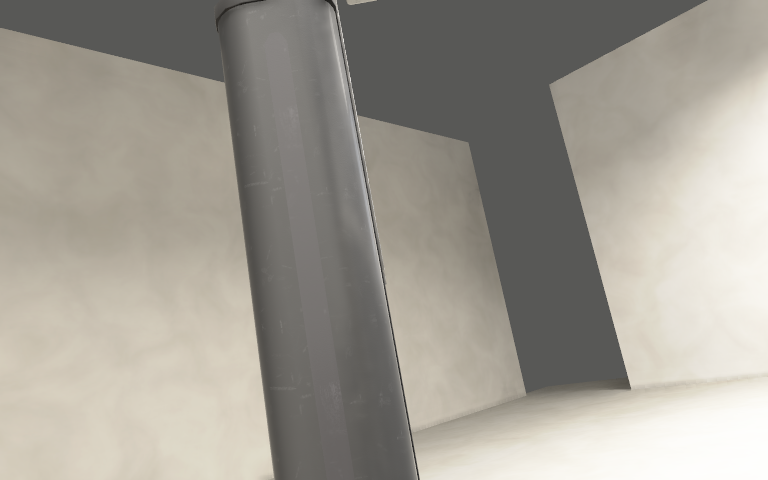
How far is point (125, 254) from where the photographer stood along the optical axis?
10.954 ft

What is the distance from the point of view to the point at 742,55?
4.142 meters

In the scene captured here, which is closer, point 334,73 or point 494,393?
point 334,73

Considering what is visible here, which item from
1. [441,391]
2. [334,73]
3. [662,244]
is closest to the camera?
[334,73]

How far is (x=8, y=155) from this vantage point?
3.054m

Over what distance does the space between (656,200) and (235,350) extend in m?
3.503

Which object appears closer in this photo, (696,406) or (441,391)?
(696,406)

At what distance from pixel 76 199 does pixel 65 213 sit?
4.30 inches

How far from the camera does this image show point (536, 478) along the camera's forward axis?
92.13 inches

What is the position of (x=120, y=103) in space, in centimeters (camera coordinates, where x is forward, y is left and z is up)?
(358.9, 170.6, 88.4)

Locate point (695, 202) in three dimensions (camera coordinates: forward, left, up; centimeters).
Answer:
(434.5, -244.2, 29.4)

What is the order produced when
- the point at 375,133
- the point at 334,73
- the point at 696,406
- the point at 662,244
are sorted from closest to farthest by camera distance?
1. the point at 334,73
2. the point at 696,406
3. the point at 662,244
4. the point at 375,133

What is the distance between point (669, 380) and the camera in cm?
444.7

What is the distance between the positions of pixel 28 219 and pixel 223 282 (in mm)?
1182

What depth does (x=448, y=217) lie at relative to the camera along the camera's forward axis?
5692mm

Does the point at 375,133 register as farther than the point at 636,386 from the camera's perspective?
Yes

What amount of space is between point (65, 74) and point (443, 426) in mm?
3712

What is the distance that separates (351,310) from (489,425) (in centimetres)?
399.9

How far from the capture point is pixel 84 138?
3.366 metres

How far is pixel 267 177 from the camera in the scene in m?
0.467

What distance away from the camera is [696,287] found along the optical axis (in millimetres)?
4325

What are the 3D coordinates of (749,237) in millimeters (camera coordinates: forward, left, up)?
(4082, -2692, 18)

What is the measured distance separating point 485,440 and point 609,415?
82.8cm
